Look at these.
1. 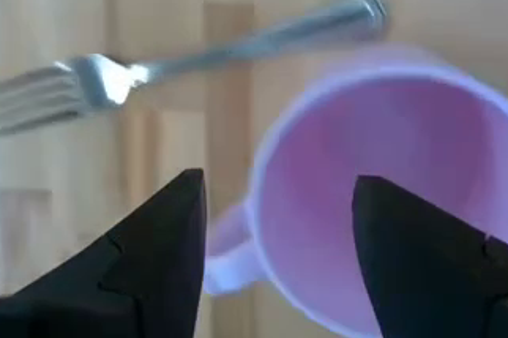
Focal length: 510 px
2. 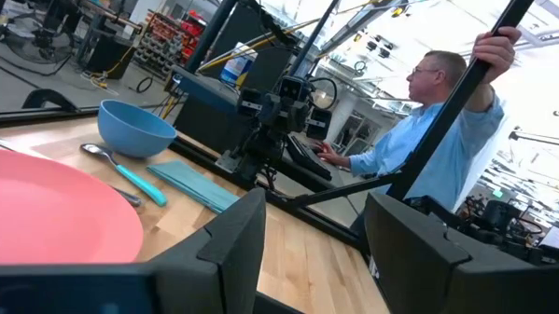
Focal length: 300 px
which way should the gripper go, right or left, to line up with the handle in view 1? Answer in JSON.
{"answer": "right"}
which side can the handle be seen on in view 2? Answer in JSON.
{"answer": "left"}
